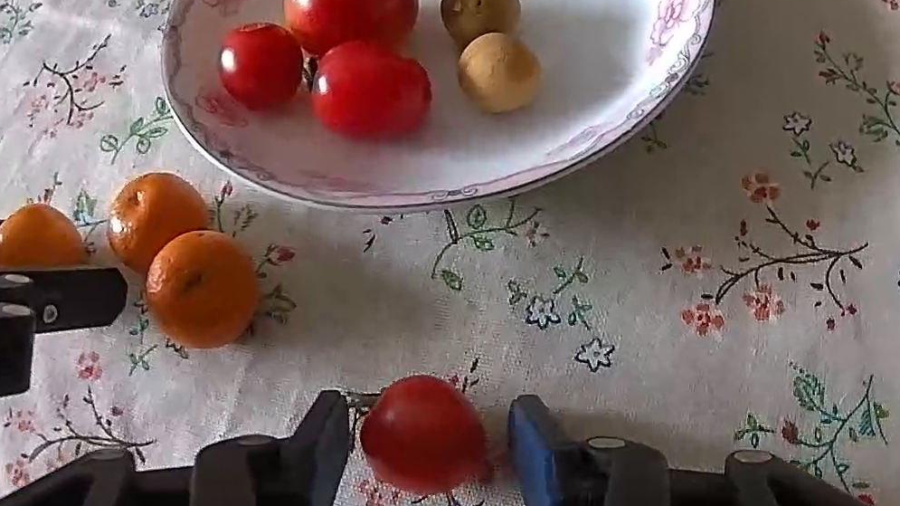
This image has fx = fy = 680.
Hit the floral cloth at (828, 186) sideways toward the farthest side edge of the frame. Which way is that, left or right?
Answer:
left
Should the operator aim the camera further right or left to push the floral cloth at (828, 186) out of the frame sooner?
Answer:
left
